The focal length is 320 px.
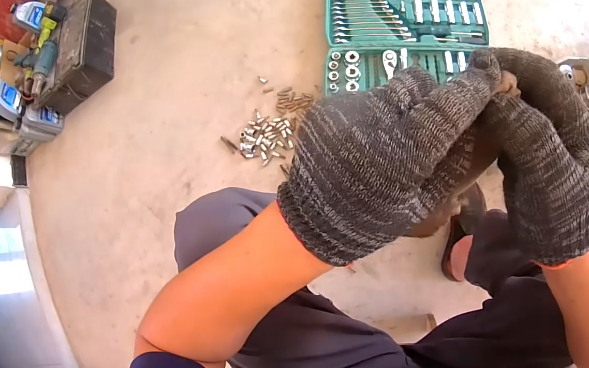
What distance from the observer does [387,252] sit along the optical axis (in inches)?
29.59

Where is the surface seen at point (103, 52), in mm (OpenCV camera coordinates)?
(-748, -469, 969)

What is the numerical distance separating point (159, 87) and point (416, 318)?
1.032 m

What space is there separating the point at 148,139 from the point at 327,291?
0.716 meters

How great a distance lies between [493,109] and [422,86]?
4.1cm

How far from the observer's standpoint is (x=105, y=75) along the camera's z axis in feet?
3.248

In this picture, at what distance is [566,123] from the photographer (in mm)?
125

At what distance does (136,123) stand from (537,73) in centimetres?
108.7

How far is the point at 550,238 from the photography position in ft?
0.440

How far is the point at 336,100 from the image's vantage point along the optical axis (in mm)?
178

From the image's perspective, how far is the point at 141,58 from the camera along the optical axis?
99.9 centimetres

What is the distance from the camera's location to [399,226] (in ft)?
0.533

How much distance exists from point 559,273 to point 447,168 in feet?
0.383

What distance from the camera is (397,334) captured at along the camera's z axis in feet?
2.422

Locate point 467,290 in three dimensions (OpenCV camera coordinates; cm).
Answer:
(43.1, 28.4, 69.7)

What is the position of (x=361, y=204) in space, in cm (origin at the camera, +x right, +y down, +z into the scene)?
(3.3, 1.0, 15.2)

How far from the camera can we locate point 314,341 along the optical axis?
39.8 centimetres

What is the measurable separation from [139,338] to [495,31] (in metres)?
1.051
